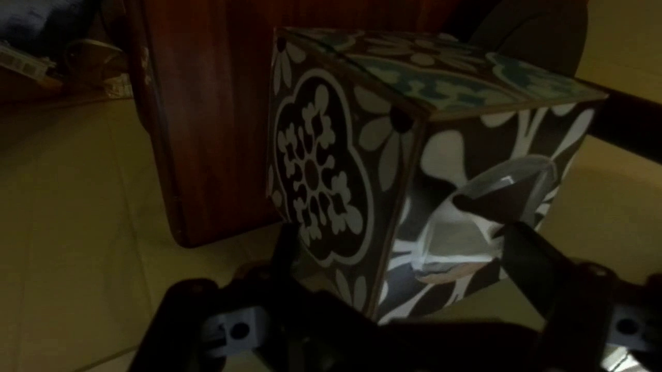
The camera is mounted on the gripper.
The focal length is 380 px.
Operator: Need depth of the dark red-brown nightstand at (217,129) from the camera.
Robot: about 8.7 in
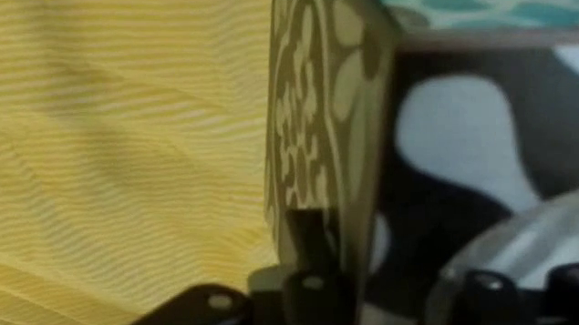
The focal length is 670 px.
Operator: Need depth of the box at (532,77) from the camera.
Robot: about 4.6 in
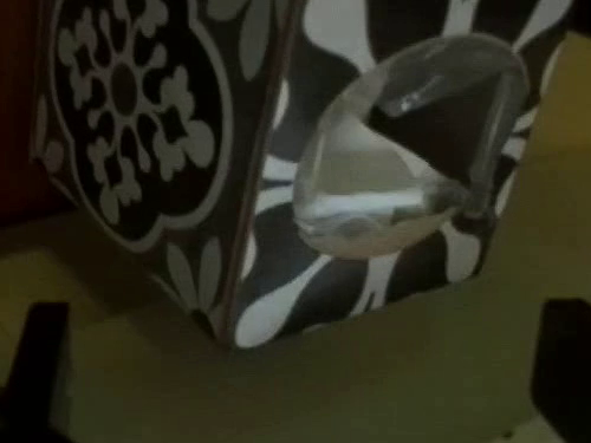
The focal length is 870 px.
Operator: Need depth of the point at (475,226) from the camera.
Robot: about 11.6 in
